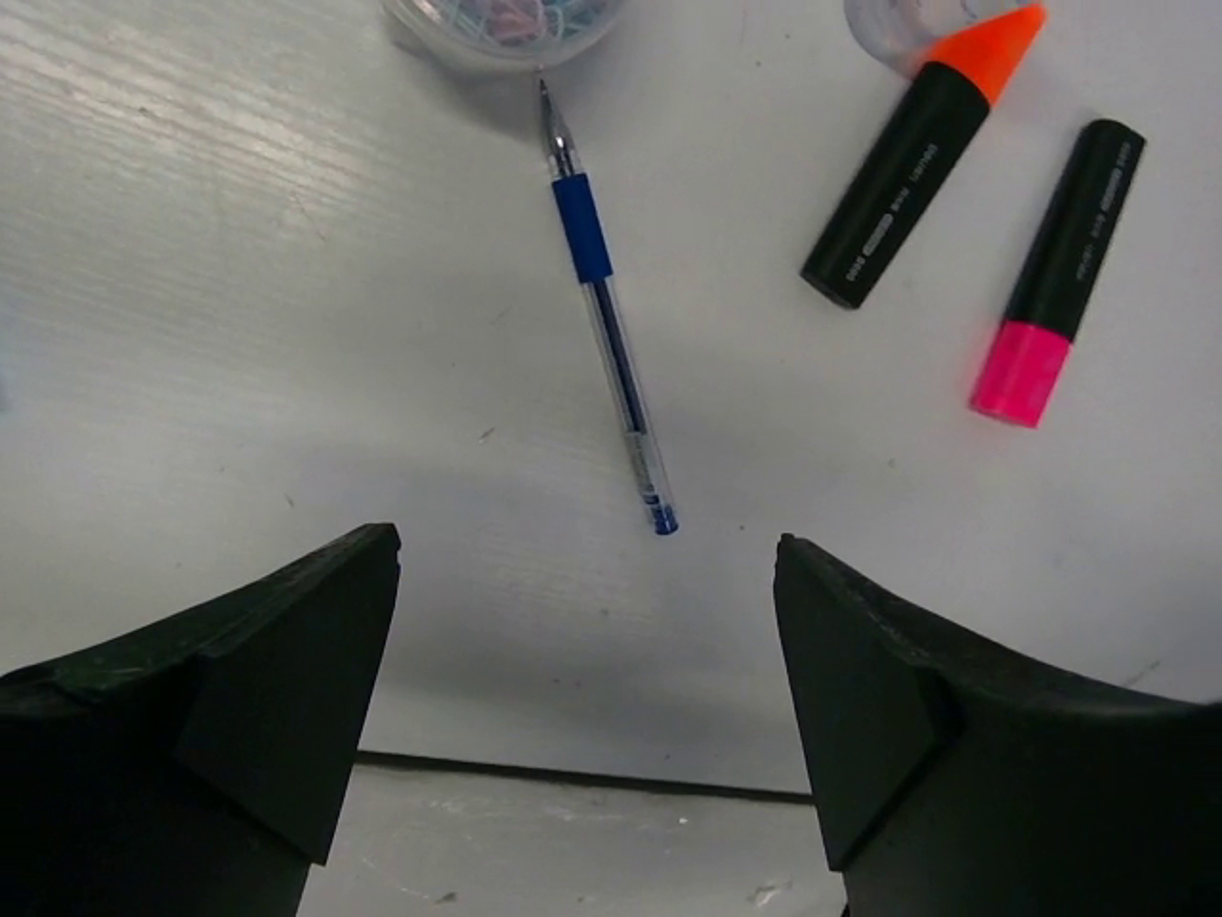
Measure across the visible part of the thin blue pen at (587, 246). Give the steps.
Real size ≈ 13.7 cm
Edge pixels: (542, 80), (667, 533)
Size in the image = √((667 − 542)² + (533 − 80)²) = 470 px
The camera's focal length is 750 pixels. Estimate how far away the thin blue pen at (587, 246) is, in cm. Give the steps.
Depth = focal length × real size / size in the image = 750 × 13.7 / 470 = 21.9 cm
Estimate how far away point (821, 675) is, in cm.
11.4
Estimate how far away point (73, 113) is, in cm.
17.3
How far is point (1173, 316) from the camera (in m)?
0.290
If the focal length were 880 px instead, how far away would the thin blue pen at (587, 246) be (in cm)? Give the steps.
Depth = focal length × real size / size in the image = 880 × 13.7 / 470 = 25.7 cm
